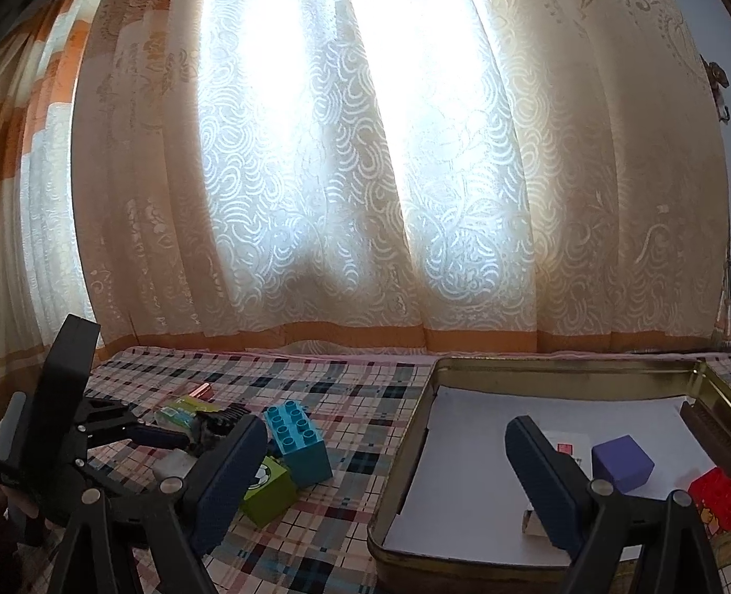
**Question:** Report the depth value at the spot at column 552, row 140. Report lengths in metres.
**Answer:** 0.292 metres

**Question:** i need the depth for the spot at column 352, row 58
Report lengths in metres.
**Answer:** 0.298 metres

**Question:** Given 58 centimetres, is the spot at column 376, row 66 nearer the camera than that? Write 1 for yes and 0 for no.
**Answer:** 1

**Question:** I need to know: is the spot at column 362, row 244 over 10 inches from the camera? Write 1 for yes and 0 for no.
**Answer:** 1

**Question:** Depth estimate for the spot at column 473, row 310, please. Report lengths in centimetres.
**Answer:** 37.0 centimetres

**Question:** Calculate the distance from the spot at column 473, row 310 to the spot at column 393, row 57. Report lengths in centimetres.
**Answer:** 32.1 centimetres

